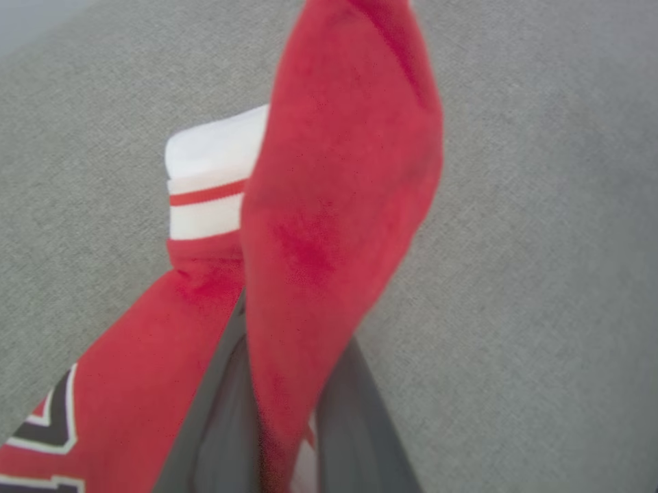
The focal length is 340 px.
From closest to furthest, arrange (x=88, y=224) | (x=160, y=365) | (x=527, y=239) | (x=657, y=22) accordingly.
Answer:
(x=160, y=365) → (x=88, y=224) → (x=527, y=239) → (x=657, y=22)

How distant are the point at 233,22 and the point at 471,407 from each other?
0.282 meters

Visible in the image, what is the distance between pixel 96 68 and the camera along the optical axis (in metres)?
0.209

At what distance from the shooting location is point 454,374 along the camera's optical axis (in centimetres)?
16.8

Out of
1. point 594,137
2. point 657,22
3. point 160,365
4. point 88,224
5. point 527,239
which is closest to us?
point 160,365

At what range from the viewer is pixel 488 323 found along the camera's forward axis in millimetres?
177

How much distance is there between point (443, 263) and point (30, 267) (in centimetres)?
21.6

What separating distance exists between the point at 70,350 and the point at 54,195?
0.289 feet

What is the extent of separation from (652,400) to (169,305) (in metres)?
0.258

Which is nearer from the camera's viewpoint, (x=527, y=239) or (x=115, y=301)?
(x=115, y=301)

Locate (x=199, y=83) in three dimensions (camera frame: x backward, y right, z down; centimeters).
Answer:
(-20.6, -8.4, -10.6)

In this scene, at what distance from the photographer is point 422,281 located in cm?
17.7

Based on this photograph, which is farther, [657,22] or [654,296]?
[657,22]

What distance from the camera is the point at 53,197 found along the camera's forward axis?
0.568 feet

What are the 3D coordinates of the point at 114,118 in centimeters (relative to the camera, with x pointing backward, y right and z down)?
(-19.4, -13.3, -8.0)

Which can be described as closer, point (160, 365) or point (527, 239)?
point (160, 365)

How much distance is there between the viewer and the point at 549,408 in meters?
0.174

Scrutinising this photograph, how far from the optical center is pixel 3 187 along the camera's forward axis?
174 millimetres

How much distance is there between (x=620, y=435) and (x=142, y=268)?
261mm

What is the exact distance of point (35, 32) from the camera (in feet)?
0.752

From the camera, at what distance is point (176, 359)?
0.473 feet

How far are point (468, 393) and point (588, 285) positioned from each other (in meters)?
0.095

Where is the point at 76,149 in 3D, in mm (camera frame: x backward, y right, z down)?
(-185, -151, -58)
